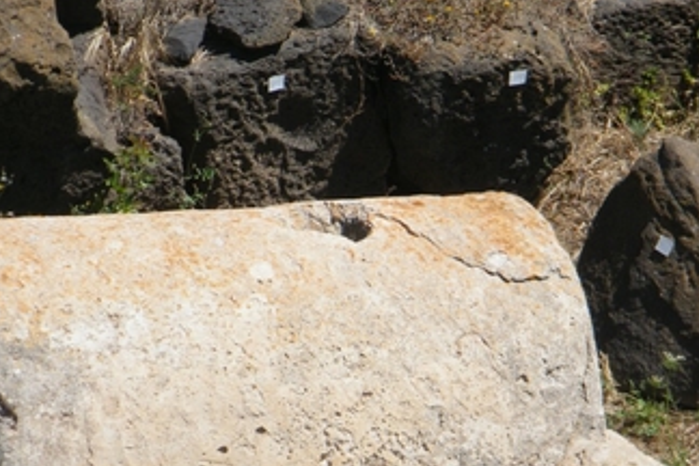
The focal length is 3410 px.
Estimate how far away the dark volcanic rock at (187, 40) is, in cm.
1546.1
